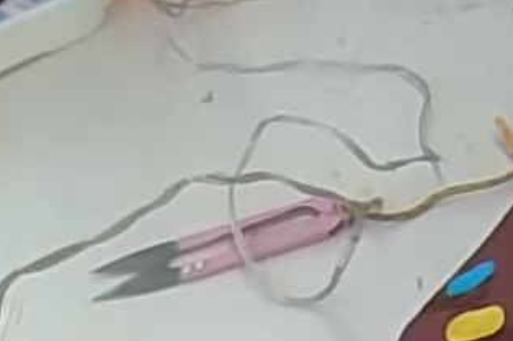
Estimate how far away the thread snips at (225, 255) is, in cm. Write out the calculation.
Edges: (97, 295), (349, 218)
Actual size ≈ 10.9 cm
Apparent size = √((349 − 97)² + (295 − 218)²) = 264 px
Focal length ≈ 930 px
Distance from the camera = focal length × actual size / apparent size = 930 × 10.9 / 264 = 38.4 cm
